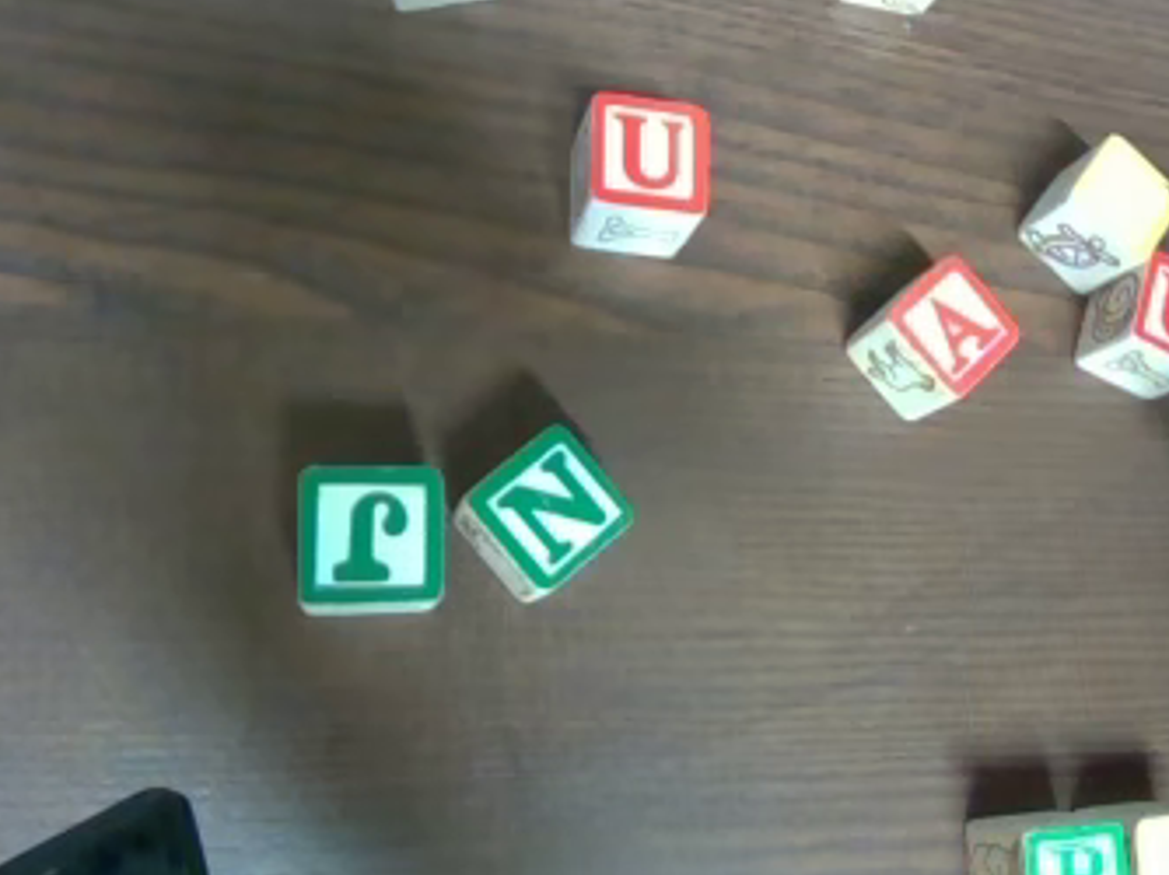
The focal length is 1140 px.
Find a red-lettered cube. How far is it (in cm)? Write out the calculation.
Position in the image: (642, 180)
Edge pixels: (640, 99), (640, 253)
Size in pixels = 253 - 99 = 154 px
True size ≈ 3.9 cm
Depth = focal length * true size / size in pixels = 1140 * 3.9 / 154 = 28.9 cm
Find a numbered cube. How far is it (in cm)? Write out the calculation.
Position in the image: (369, 509)
Edge pixels: (372, 470), (372, 614)
Size in pixels = 614 - 470 = 144 px
True size ≈ 3.1 cm
Depth = focal length * true size / size in pixels = 1140 * 3.1 / 144 = 24.5 cm
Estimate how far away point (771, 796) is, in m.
0.294
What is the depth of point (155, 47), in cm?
28.1
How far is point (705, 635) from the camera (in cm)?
29.7
